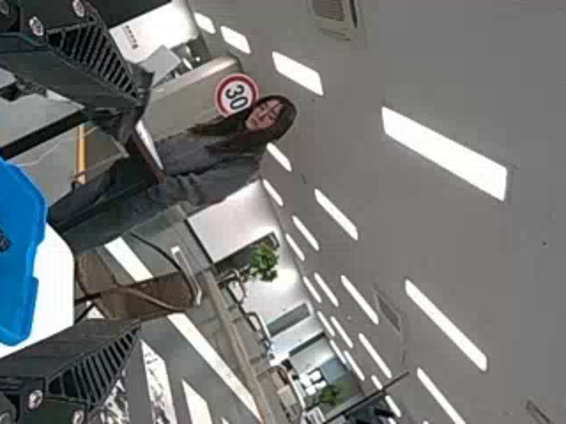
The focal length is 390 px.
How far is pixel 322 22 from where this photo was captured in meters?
3.508

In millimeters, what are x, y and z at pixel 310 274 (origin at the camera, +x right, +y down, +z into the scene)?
(504, 1163, 7131)

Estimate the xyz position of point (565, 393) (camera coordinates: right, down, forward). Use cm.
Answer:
(208.4, 134.2, 284.8)

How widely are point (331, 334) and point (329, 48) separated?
16.585ft

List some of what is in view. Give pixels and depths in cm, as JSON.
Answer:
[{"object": "green plant", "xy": [262, 262], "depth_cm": 723.2}, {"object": "round red-rimmed sign", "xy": [236, 92], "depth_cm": 392.7}]

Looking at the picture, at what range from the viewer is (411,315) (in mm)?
4798

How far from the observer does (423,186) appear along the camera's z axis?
3.315 meters

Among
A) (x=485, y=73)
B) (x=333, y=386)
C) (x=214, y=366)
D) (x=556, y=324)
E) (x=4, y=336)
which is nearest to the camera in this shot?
(x=4, y=336)

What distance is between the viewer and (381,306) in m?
5.556

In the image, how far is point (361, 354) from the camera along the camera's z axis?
681.1cm

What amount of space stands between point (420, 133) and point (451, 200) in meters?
0.588

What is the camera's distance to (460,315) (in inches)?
146.03

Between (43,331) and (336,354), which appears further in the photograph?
(336,354)

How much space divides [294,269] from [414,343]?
8.996 feet

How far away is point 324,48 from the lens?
373.2 centimetres

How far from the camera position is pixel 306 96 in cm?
462.8

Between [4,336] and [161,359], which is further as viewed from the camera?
[161,359]

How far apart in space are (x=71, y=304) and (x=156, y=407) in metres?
2.404
